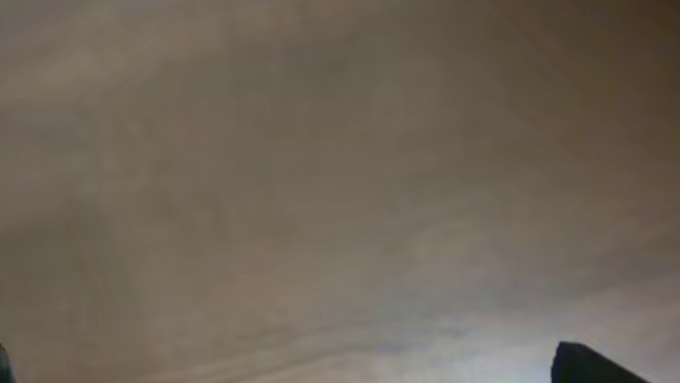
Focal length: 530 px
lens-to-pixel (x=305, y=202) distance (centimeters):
41.8
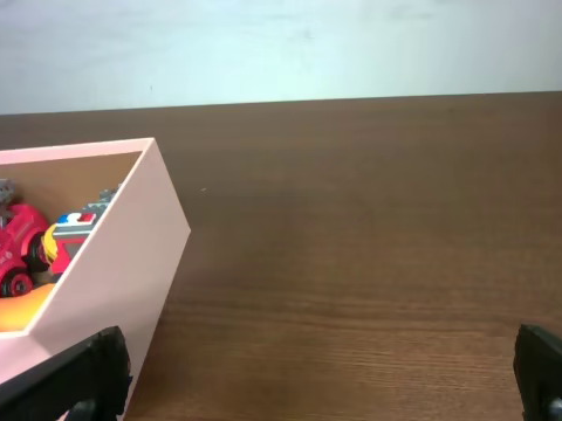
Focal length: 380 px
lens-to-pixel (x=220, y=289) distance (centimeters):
32.0
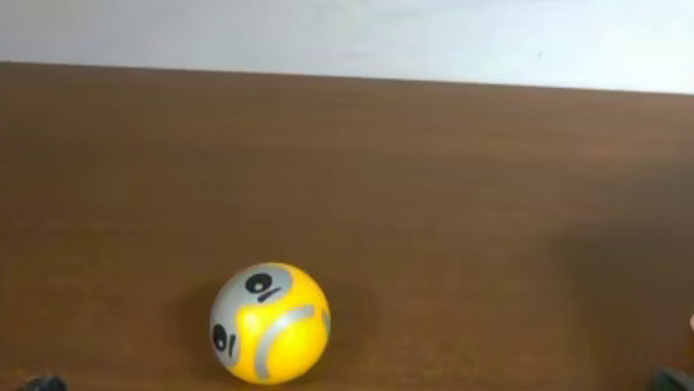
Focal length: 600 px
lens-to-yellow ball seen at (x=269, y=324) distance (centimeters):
26.8
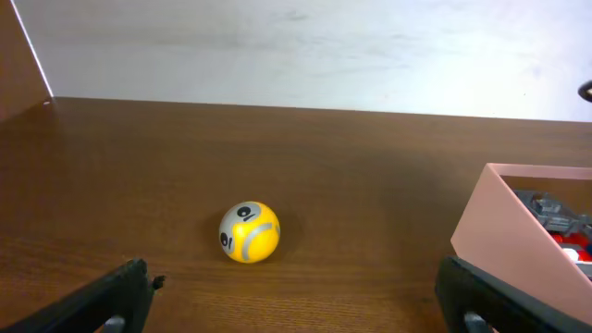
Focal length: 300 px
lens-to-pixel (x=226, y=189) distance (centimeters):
39.4
